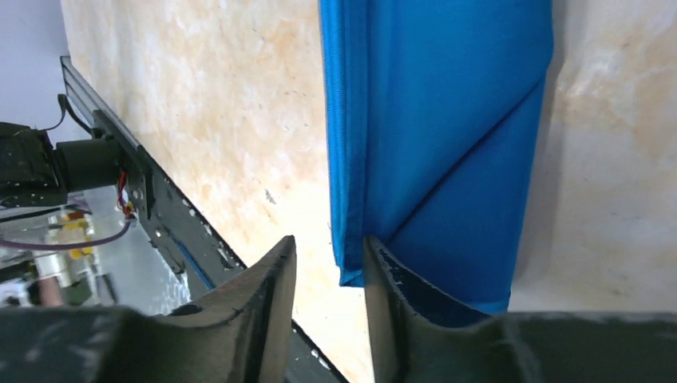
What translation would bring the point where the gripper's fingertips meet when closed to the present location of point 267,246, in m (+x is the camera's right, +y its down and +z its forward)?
(-0.048, 0.018, 0.103)

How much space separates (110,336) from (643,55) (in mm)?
127

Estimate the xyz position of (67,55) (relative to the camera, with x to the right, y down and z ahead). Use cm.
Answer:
(-48.5, -24.7, 60.9)

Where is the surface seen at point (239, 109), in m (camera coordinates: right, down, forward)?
(-0.067, -0.057, 0.235)

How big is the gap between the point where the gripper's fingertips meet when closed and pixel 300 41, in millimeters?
105

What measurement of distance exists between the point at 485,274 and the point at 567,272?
0.026 m

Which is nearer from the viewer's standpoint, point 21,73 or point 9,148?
point 9,148

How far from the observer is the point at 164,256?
1.350ft

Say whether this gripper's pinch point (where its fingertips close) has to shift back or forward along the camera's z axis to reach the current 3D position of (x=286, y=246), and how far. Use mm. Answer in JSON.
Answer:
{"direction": "back", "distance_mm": 23}

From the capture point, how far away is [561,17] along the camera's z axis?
0.329 ft

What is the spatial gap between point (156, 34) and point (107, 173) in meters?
0.214

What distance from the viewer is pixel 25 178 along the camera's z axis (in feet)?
1.164

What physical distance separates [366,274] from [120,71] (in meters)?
0.409

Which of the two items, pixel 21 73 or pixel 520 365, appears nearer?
pixel 520 365

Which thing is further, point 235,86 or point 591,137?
point 235,86

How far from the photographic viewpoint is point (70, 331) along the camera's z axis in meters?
0.032

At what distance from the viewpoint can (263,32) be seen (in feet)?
0.652

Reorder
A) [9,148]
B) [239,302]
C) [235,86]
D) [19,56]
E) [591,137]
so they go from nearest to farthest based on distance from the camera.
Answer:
[239,302] → [591,137] → [235,86] → [9,148] → [19,56]

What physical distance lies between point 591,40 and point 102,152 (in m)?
0.491

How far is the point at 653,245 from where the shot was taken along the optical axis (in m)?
0.097

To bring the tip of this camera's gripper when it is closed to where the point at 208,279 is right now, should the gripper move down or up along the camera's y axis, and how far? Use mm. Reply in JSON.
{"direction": "down", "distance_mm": 65}

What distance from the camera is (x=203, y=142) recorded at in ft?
0.936

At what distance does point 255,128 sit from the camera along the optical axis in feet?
0.745

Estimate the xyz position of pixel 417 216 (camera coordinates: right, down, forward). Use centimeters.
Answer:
(3.0, 0.9, 13.0)

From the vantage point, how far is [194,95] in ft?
0.913

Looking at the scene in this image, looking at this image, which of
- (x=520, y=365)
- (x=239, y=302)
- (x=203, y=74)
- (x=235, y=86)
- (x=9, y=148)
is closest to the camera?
(x=520, y=365)
